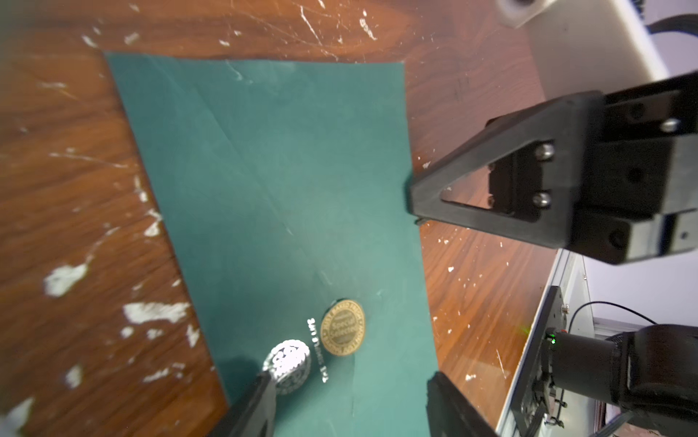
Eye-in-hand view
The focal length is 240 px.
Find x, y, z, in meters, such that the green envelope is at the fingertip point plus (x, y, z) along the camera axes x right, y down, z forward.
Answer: (-0.031, -0.086, 0.006)
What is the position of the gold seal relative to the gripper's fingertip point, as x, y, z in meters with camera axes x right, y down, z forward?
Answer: (-0.003, -0.010, 0.021)
